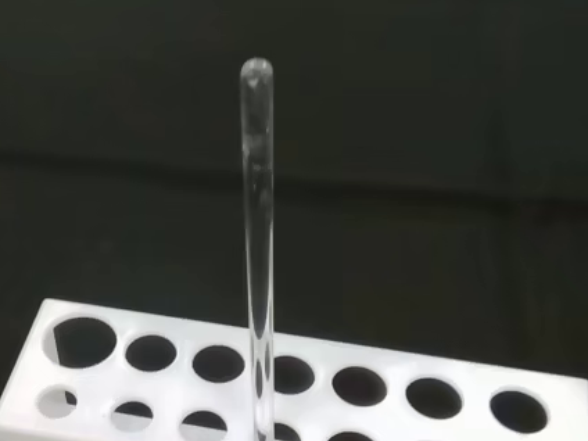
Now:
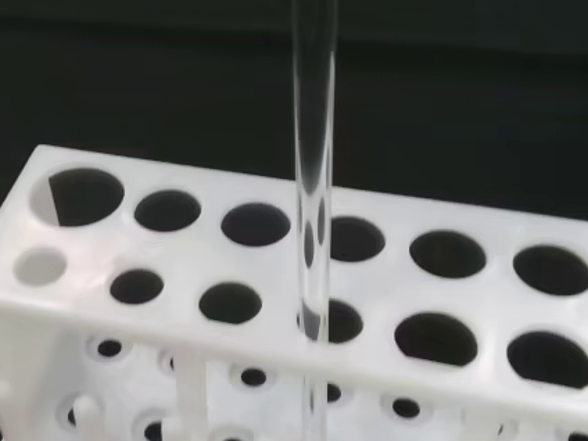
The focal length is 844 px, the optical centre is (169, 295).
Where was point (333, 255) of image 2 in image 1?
[276, 388]
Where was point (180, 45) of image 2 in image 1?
[139, 173]
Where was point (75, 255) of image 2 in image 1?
[83, 392]
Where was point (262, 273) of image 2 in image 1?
[225, 403]
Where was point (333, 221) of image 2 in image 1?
[276, 360]
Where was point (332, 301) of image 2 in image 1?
[276, 424]
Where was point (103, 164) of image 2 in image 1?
[98, 314]
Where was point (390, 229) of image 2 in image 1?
[318, 366]
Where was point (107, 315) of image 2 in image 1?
[111, 440]
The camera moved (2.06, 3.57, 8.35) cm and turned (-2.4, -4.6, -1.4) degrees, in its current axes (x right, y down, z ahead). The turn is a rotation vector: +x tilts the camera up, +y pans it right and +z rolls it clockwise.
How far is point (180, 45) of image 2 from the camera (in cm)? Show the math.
Match in image 1: (139, 173)
Lens distortion: small
Corrected for the turn = (139, 173) rotated by (2.4, 4.6, 1.4) degrees = (210, 137)
Parallax in y = 137 - 45 = 92 px
Pixels from centre = 137 - 295 = -158 px
Depth = (focal length × move down - pixels from centre × move ahead) / parallax = (844 × 3.57 - (-158) × 8.35) / 92 = (3013.08 - (-1319.3)) / 92 = 4332.38 / 92 = 47.1 cm
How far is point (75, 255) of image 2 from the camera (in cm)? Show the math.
Match in image 1: (83, 392)
Lens distortion: small
Corrected for the turn = (83, 392) rotated by (2.4, 4.6, 1.4) degrees = (149, 355)
Parallax in y = 355 - 255 = 100 px
Pixels from centre = 355 - 295 = 60 px
Depth = (focal length × move down - pixels from centre × move ahead) / parallax = (844 × 3.57 - 60 × 8.35) / 100 = (3013.08 - 501) / 100 = 2512.08 / 100 = 25.1 cm
